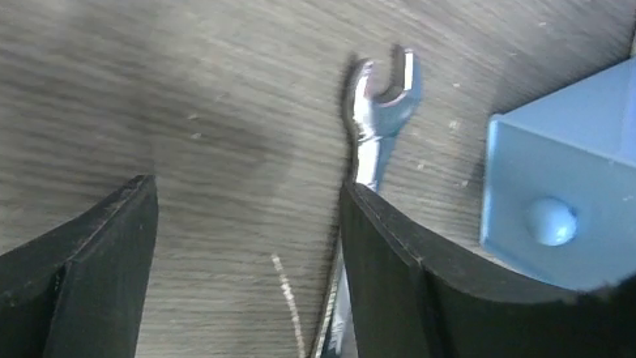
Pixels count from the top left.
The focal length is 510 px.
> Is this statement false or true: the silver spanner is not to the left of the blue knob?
false
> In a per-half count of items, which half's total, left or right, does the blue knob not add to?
left
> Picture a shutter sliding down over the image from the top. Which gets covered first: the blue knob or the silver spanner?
the silver spanner
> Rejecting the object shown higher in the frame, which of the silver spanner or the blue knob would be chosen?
the blue knob
